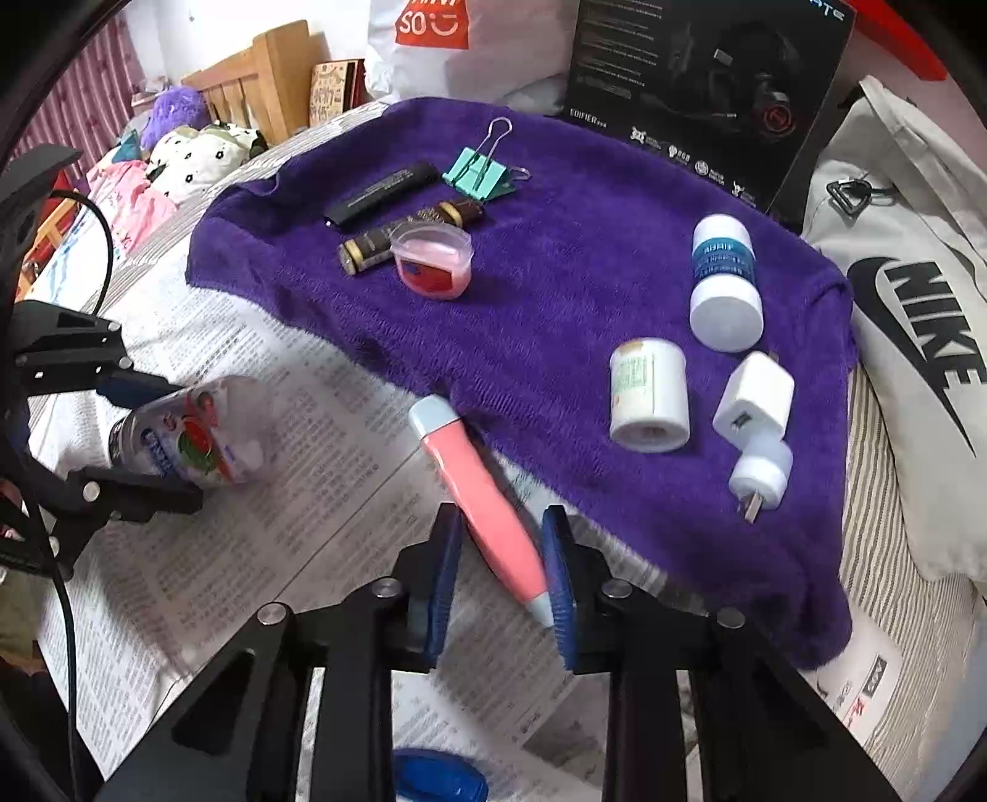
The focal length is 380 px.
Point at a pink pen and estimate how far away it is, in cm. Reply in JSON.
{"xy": [501, 538], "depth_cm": 11.6}
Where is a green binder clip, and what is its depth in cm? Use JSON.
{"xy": [478, 176], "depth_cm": 19.1}
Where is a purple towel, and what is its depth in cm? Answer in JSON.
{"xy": [580, 263], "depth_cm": 17.8}
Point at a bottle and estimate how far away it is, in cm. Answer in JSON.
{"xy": [207, 435], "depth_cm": 10.1}
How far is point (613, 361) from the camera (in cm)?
13.4
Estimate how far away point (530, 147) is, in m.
0.22
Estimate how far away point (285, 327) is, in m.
0.16
